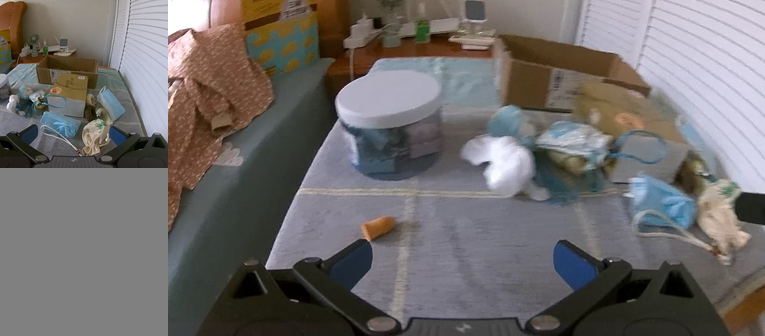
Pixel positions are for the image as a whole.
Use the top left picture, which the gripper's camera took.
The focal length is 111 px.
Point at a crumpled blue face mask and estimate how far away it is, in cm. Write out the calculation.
Pixel: (61, 124)
Opposite edges: (41, 117), (77, 130)
Size in the image = sqrt((77 - 41)**2 + (130 - 117)**2) = 38 px
Actual size ~ 8.6 cm
Distance from the camera = focal length * actual size / size in the image = 111 * 8.6 / 38 = 25.1 cm
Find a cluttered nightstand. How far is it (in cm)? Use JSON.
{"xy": [48, 50], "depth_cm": 86.0}
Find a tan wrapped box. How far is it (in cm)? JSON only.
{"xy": [68, 93], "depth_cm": 27.4}
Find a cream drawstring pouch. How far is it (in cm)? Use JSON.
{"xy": [95, 136], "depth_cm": 21.5}
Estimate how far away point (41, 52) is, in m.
0.93
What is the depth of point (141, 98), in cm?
32.2
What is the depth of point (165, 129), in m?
0.18
